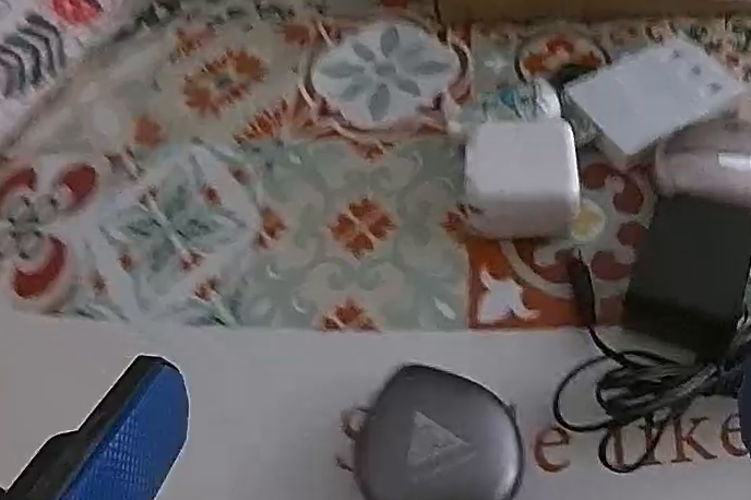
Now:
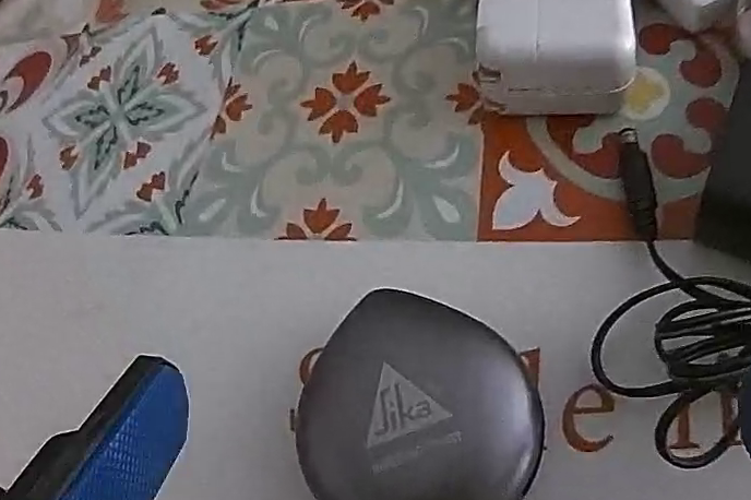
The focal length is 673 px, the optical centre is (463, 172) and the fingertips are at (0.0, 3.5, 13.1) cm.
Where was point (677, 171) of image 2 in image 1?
[609, 277]
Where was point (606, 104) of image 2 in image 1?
[558, 229]
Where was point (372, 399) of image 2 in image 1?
[410, 434]
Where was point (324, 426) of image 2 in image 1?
[375, 455]
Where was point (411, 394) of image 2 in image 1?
[437, 431]
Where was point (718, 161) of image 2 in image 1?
[639, 268]
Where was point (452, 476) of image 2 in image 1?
[468, 484]
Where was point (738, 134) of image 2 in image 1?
[652, 250]
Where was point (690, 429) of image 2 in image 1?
[623, 450]
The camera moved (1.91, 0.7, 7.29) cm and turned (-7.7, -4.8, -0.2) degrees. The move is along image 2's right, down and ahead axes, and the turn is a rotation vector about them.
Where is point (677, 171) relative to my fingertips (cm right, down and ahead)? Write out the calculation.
Same point in image 1: (609, 277)
Lens distortion: too large to triangulate
Depth ≈ 18.4 cm
Right of the camera ≈ 6.1 cm
Down from the camera ≈ 0.0 cm
Offset = (right, down, depth) − fingertips = (6.1, 0.0, 18.4) − (0.0, 3.5, 13.1) = (6.1, -3.5, 5.3) cm
If I closed now, would that point be between the fingertips? no
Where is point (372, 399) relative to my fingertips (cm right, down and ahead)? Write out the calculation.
Same point in image 1: (410, 434)
Lens distortion: small
Without the rotation = (410, 434) rotated by (7.7, 4.8, 0.2) degrees = (467, 334)
Shift in x = 467 − 372 = 95 px
Pixels from centre = 467 − 463 = 4 px
Depth = (focal length × move right − pixels from centre × move ahead) / shift = (673 × 1.91 − 4 × 7.29) / 95 = (1285.43 − 29.16) / 95 = 1256.27 / 95 = 13.2 cm
Right of the camera ≈ -1.9 cm
Down from the camera ≈ 4.7 cm
Offset = (right, down, depth) − fingertips = (-1.9, 4.7, 13.2) − (0.0, 3.5, 13.1) = (-1.9, 1.2, 0.1) cm
If I closed now, would that point be between the fingertips? maybe
